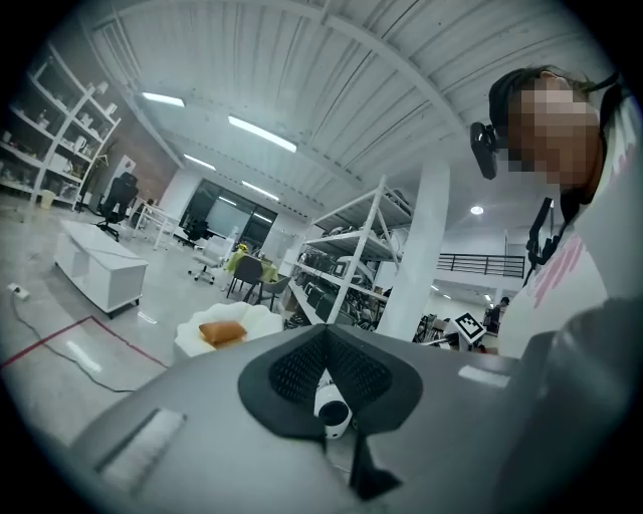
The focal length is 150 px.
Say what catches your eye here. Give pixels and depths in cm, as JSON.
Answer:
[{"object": "pillow", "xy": [222, 332], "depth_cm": 90.7}]

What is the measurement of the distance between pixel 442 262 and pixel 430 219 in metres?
6.721

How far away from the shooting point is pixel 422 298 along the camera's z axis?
1088 millimetres

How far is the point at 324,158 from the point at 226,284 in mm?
2841

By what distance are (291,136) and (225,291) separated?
2.972 meters

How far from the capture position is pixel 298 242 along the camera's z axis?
5.626 meters

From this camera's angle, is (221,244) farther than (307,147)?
Yes

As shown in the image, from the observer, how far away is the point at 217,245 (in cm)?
261.4

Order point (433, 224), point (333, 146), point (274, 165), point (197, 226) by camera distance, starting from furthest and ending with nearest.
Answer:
point (197, 226), point (274, 165), point (333, 146), point (433, 224)

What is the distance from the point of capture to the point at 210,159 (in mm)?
3374

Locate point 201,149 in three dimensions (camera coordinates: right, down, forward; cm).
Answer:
(-354.0, -299.8, 318.7)

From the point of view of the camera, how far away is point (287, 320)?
186.5 cm

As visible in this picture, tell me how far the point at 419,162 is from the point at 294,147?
173.8 centimetres

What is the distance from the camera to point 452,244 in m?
5.638

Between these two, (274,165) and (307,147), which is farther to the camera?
(274,165)

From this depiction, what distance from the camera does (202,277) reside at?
239.3 centimetres

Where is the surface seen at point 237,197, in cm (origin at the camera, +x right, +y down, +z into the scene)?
(-314.5, -200.8, 498.3)

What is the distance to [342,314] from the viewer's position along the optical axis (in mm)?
1252
